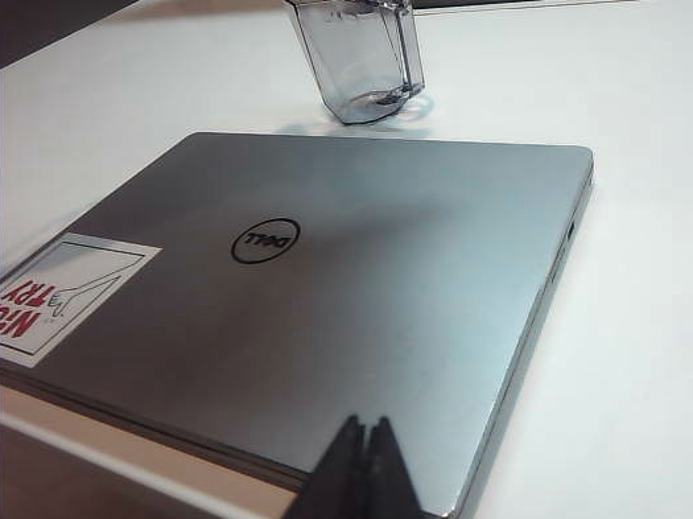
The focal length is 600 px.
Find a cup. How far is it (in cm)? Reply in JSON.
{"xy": [353, 15], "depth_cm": 43.0}
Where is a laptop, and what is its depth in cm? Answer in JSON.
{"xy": [269, 288], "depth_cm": 30.1}
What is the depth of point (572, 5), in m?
0.604
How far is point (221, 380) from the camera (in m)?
0.256
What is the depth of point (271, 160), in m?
0.416
